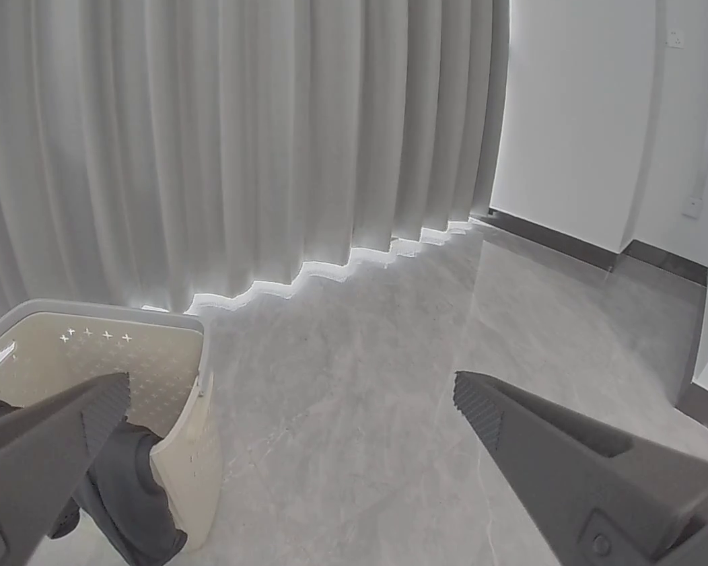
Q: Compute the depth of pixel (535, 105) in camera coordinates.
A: 58 in
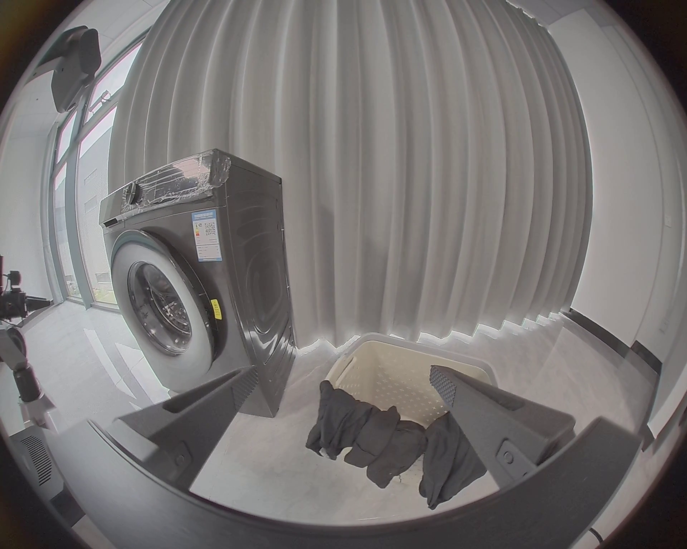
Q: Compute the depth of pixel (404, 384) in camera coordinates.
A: 21 in
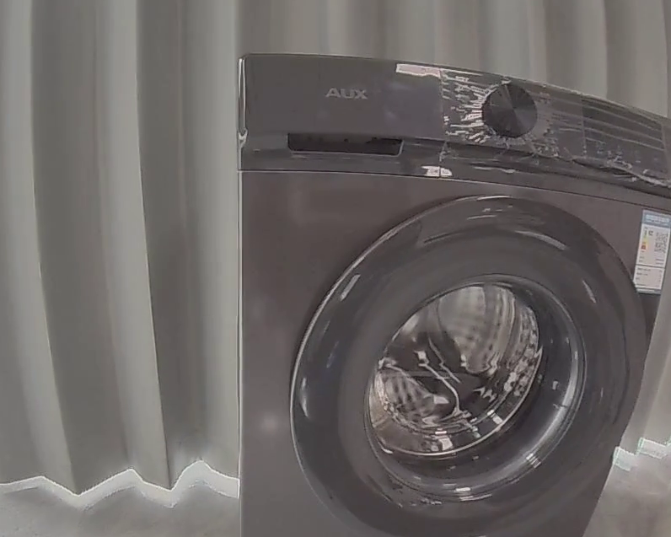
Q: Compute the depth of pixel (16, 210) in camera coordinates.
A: 29 in
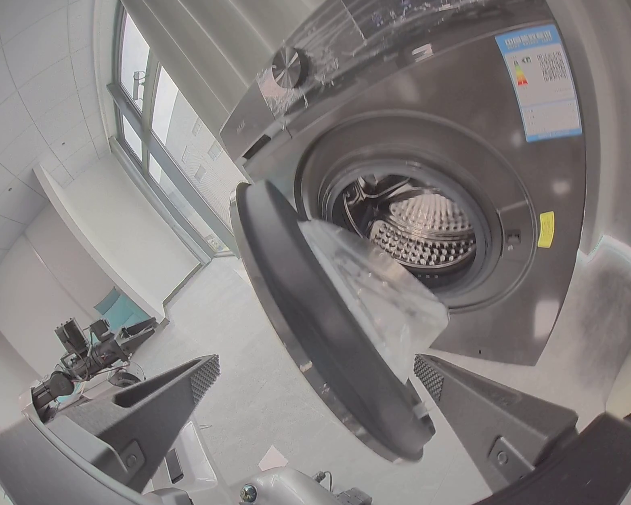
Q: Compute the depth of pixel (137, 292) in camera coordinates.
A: 92 in
